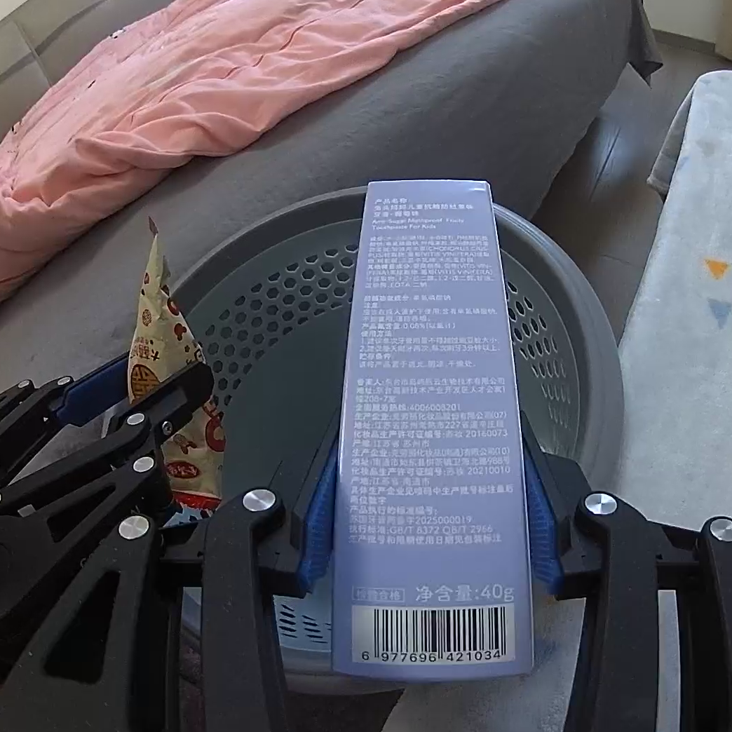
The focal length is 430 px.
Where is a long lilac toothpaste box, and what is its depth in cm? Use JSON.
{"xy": [431, 566], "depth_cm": 8.0}
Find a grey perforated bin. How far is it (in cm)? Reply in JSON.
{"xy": [268, 303], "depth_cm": 28.9}
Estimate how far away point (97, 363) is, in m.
0.217
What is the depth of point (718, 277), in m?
0.191
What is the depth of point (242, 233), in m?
0.256
